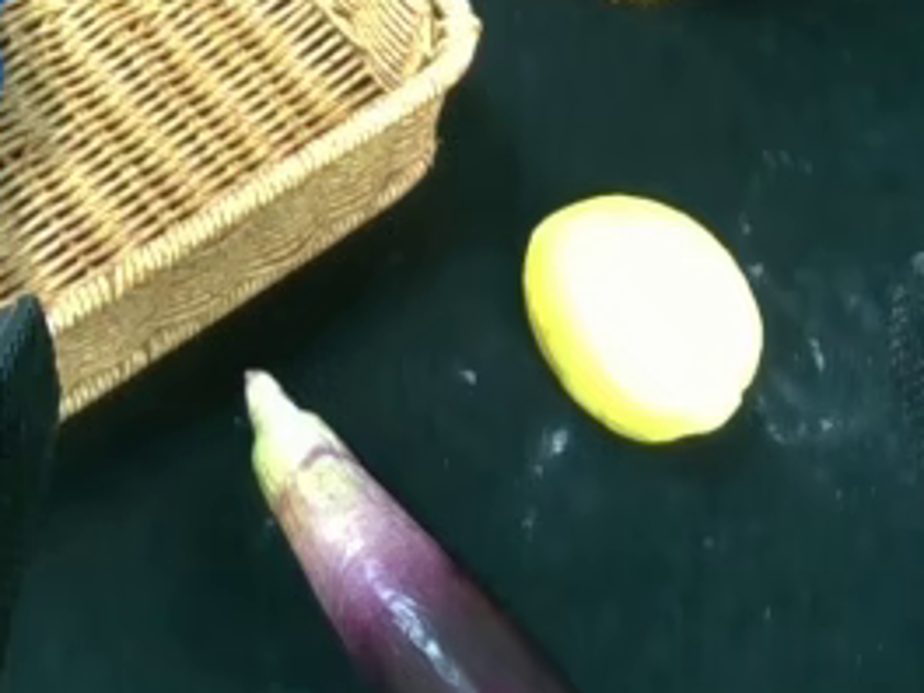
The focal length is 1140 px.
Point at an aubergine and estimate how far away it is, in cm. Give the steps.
Position in the image: (456, 659)
Endpoints: (368, 675), (478, 588)
Apparent span = sqrt((478 - 368)^2 + (675 - 588)^2) = 140 px
Physical span: about 3.8 cm
Depth = focal length * physical span / apparent span = 1140 * 3.8 / 140 = 30.9 cm
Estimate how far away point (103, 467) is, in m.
0.345
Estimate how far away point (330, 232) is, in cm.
37.2
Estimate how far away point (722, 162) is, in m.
0.417
